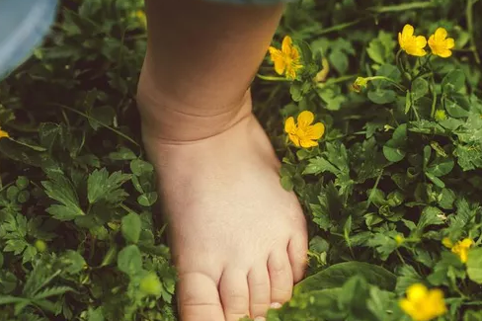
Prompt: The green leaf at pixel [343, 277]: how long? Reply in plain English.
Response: In real life, the green leaf at pixel [343, 277] is about 4.1 centimetres long.

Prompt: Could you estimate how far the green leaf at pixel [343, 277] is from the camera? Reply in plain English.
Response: Seen from the camera, the green leaf at pixel [343, 277] lies at a depth of 49.7 centimetres.

